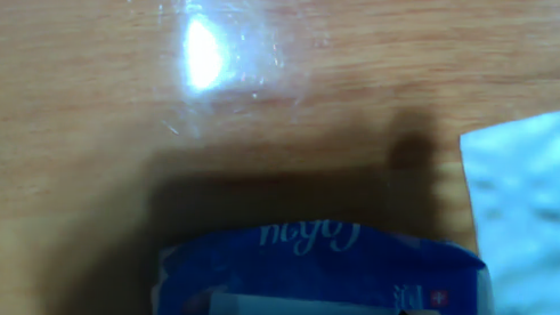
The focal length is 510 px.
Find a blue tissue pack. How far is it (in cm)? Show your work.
Position in the image: (322, 260)
Opposite edges: (156, 299), (479, 259)
Span in pixels = √((479 − 156)² + (299 − 259)²) = 325 px
True span ≈ 13.3 cm
Distance = focal length × true span / span in pixels = 510 × 13.3 / 325 = 20.9 cm
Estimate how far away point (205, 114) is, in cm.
23.6
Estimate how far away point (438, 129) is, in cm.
24.3
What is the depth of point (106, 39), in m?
0.229
